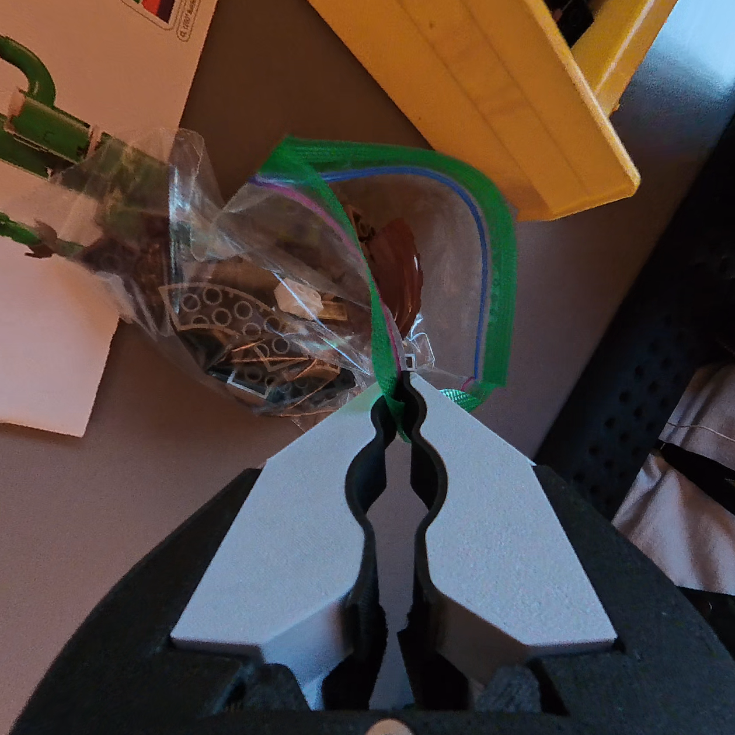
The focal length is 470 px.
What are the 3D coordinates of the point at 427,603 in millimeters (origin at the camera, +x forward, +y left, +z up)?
(71, -10, -38)

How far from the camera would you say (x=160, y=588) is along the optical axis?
71 mm

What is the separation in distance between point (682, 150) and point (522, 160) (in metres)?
0.217

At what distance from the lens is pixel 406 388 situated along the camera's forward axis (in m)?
0.123

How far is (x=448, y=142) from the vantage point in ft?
0.709

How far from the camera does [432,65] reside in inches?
7.13

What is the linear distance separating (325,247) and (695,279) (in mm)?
304

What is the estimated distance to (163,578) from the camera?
7.3 cm

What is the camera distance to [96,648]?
0.063 meters

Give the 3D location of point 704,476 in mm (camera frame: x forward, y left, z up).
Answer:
(310, -243, -80)

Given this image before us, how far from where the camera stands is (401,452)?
261mm

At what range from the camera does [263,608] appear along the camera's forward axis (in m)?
0.067

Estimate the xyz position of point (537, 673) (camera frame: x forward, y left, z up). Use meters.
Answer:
(0.055, -0.022, -0.040)

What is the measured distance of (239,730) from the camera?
0.048 metres

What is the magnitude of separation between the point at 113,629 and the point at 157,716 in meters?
0.016
